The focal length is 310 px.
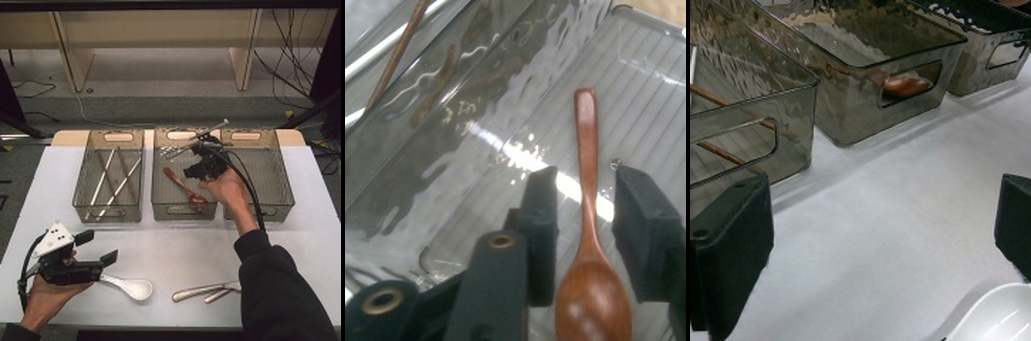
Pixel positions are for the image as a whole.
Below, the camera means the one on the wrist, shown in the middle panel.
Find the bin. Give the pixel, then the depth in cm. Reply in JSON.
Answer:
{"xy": [685, 107], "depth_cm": 20.4}

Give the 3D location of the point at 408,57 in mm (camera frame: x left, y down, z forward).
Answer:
(89, -95, 275)

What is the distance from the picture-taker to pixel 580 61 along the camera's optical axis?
238 mm

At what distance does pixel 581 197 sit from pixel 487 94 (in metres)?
0.086

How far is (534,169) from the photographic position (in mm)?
214

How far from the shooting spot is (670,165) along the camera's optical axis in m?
0.193

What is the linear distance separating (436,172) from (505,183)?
0.165ft

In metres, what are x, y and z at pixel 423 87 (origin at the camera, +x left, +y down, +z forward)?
(0.051, -0.047, 0.183)

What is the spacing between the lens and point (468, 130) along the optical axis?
0.186 m

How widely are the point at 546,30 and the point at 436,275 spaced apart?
169 millimetres

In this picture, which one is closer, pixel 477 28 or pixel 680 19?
pixel 477 28

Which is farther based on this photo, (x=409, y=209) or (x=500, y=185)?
(x=500, y=185)

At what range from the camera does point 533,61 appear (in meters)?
0.202

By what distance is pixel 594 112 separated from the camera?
0.209 m

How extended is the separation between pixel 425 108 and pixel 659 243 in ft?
0.524

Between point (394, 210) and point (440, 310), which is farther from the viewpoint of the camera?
point (394, 210)

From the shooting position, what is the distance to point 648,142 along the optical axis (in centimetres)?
20.1

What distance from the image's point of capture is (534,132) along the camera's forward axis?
225mm
